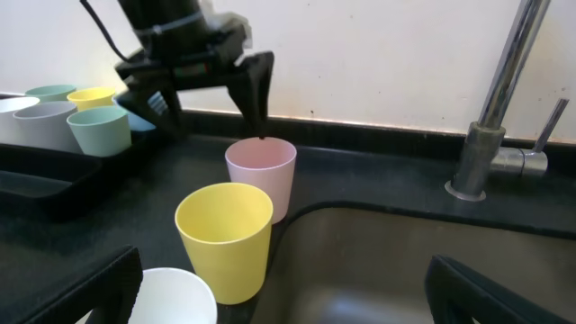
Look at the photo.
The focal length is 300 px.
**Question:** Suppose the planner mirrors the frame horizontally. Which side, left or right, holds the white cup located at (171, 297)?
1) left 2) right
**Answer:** 2) right

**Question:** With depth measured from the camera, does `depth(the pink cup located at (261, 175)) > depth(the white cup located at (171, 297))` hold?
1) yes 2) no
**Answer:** 1) yes

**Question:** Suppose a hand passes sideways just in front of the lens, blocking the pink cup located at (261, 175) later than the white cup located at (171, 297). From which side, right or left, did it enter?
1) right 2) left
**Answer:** 2) left

